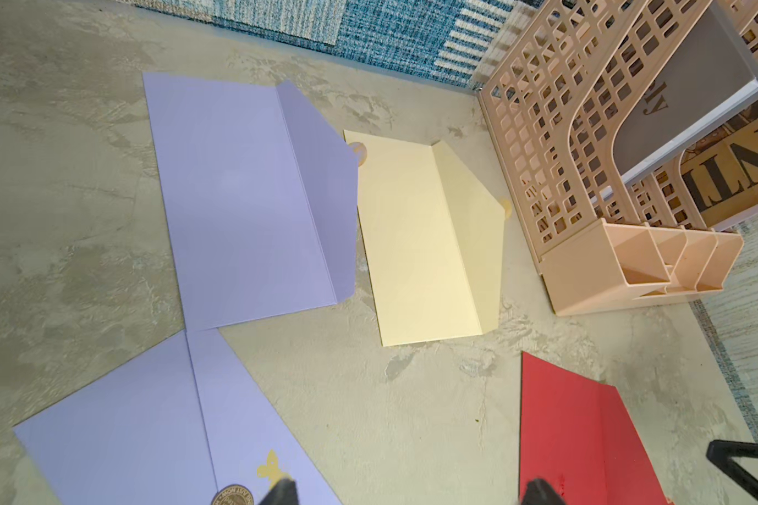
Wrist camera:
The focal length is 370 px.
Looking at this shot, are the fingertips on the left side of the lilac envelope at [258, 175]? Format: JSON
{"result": false}
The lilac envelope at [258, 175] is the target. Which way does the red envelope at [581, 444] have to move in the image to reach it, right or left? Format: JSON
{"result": "left"}
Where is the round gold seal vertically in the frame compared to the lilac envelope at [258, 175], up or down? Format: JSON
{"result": "down"}
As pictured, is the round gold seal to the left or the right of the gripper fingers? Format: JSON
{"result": "left"}
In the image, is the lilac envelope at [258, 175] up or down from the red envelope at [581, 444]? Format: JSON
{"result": "up"}
